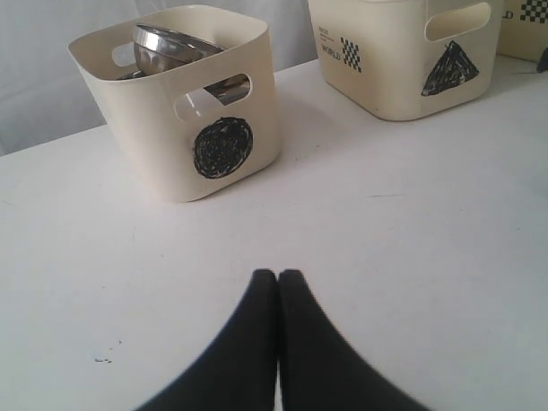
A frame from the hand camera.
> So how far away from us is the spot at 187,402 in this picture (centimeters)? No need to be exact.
approximately 6 cm
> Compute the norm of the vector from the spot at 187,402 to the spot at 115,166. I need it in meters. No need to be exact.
approximately 0.54 m
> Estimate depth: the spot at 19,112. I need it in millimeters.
approximately 685 mm
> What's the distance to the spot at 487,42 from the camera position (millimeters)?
approximately 485 mm
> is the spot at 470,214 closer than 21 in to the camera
yes
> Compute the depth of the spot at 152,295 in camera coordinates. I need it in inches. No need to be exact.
approximately 14 in
